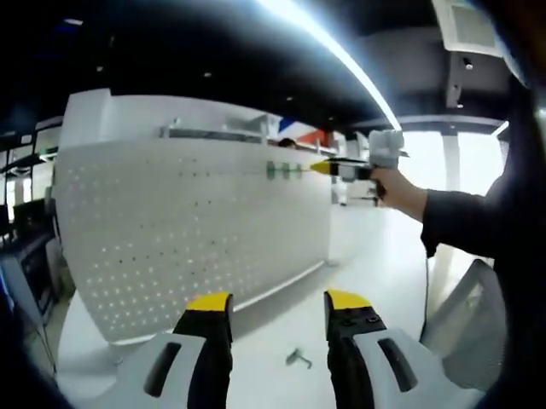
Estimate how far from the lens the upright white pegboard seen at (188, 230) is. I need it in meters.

Roughly 0.291 meters from the viewpoint.

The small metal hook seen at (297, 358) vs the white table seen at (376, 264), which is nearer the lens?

The small metal hook is closer.

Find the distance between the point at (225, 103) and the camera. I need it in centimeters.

276.8 centimeters, roughly.

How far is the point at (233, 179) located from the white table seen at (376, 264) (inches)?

Estimated: 21.5 inches.

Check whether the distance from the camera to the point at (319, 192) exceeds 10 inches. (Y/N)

Y

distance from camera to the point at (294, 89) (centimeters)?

The depth is 276.6 centimeters.

